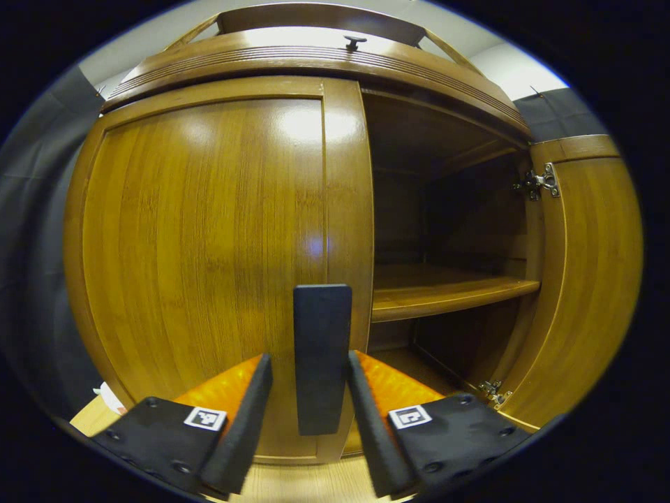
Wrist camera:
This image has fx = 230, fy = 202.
**Question:** Tell me which of the spot at (422, 320) and the spot at (267, 153) sits nearer to the lens.
**Answer:** the spot at (267, 153)

**Question:** Tell me which of the spot at (330, 334) and the spot at (414, 327) sits nearer to the lens.
**Answer:** the spot at (330, 334)

**Question:** Tell me which of the spot at (401, 104) and the spot at (340, 348) sits nearer to the lens.
**Answer:** the spot at (340, 348)

**Question:** Tell me if the spot at (179, 212) is nearer to the camera than 83mm. Yes or no?
**Answer:** no

